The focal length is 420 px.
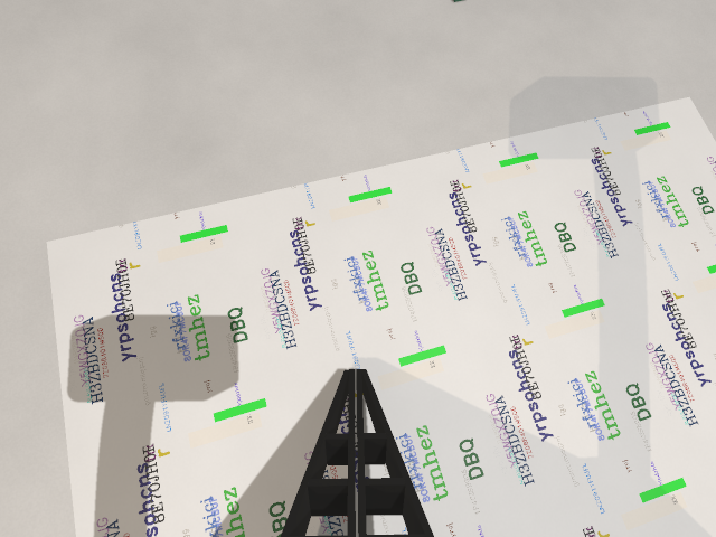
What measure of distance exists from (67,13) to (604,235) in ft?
0.863

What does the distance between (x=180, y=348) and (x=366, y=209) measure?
9.1cm

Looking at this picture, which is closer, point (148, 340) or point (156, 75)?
point (148, 340)

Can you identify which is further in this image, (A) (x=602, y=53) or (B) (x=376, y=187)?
(A) (x=602, y=53)

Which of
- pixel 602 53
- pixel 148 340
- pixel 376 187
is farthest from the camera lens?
pixel 602 53

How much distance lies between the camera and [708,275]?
18.0 centimetres

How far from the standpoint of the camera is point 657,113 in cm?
20.3

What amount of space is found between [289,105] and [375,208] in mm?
63

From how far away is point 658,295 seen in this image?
17.6 centimetres

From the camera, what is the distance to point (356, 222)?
176 mm

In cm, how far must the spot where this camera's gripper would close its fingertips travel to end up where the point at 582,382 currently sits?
8.9

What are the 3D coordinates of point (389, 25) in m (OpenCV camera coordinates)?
(0.016, -0.119, 0.207)

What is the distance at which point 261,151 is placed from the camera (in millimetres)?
182

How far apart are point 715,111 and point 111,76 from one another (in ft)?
0.936

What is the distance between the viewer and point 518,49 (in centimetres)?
20.8

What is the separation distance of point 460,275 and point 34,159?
0.182 meters

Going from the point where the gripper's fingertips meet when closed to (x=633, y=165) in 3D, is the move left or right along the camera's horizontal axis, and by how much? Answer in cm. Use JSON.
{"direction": "right", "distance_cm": 12.8}

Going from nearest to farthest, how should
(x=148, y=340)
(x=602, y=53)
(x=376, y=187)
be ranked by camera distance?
(x=148, y=340)
(x=376, y=187)
(x=602, y=53)

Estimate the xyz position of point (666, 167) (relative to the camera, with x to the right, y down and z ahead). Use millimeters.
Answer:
(142, -47, 195)

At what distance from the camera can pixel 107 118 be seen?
18.2cm

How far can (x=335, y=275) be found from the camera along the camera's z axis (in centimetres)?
16.9

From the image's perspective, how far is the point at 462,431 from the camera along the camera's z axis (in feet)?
0.510

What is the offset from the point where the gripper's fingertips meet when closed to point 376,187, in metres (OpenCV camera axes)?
(0.009, -0.075, 0.028)

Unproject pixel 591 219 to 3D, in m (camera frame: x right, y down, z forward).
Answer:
(0.102, -0.021, 0.184)

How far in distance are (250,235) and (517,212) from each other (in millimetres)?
114
